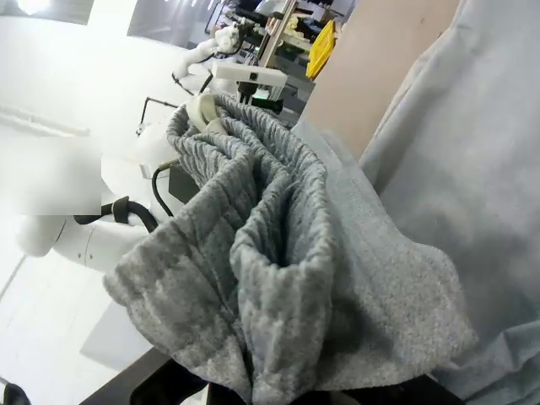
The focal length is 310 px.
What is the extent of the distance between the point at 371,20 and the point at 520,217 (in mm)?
467

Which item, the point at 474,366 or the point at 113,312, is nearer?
the point at 474,366

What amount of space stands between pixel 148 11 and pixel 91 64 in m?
1.142

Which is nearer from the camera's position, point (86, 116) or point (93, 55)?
point (93, 55)

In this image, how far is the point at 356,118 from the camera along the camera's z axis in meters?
0.431

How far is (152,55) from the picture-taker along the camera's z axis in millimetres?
3400

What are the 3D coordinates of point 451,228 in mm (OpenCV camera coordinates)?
(143, 14, 213)

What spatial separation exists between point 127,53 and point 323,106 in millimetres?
3849

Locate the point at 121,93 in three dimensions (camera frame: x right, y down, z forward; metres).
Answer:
(-2.009, -1.591, 3.596)

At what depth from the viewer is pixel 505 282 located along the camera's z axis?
0.499ft

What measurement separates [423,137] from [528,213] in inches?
5.87

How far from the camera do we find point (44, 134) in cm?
359.2

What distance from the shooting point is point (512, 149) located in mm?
169

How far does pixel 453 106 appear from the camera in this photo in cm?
23.8

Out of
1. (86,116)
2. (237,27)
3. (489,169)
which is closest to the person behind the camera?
(489,169)

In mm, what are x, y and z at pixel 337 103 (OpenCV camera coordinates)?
(120, -192, 515)

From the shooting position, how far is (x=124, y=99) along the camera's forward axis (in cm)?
365.3

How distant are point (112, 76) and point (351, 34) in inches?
156.14

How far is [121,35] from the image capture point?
3181 millimetres

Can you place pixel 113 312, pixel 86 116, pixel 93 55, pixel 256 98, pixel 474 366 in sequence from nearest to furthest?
pixel 474 366
pixel 256 98
pixel 113 312
pixel 93 55
pixel 86 116

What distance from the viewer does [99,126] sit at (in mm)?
3783

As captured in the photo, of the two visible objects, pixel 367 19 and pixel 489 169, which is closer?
pixel 489 169

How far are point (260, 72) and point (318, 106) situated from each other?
0.361m
